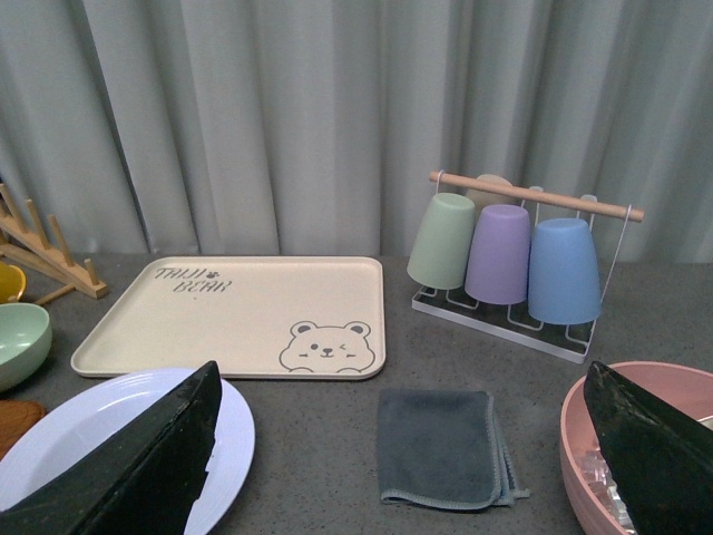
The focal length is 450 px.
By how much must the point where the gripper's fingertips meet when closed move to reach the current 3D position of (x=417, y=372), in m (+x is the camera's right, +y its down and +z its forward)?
(0.063, 0.096, 0.425)

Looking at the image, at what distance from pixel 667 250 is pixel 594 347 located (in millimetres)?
338

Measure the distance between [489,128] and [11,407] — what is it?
718 mm

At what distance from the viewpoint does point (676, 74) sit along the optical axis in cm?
61.4

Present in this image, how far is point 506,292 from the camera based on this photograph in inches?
21.16

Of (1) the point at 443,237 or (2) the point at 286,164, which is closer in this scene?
(1) the point at 443,237

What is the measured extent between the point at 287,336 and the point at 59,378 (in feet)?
0.901

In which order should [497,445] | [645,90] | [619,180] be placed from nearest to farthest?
[497,445] → [645,90] → [619,180]

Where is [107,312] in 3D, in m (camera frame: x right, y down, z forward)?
(-0.350, 0.056, 0.618)

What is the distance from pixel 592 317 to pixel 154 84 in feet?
2.152

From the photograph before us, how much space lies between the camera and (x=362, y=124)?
658 millimetres

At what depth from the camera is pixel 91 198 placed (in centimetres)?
73.2

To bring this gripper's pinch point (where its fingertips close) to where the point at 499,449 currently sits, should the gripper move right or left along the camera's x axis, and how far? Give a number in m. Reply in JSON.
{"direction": "right", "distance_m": 0.128}

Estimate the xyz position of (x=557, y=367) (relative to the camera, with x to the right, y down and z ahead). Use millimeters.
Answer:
(241, 113, 531)

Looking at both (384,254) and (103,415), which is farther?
(384,254)

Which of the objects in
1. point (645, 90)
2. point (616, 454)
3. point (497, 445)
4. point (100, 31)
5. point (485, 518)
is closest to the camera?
point (616, 454)

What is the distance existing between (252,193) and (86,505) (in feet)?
2.243

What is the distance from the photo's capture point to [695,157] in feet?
2.240

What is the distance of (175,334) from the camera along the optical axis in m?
0.593

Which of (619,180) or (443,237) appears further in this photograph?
(619,180)

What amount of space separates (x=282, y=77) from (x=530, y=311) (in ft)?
1.514

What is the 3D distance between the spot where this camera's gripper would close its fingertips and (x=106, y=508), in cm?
5.9

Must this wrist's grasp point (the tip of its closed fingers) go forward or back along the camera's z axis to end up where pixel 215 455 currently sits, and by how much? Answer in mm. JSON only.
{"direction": "forward", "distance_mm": 302}

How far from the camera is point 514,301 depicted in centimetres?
54.2

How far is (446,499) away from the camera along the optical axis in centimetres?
38.0

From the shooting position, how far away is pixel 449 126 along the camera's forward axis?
0.666 meters

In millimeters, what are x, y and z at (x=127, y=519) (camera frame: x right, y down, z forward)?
(-35, 38, 67)
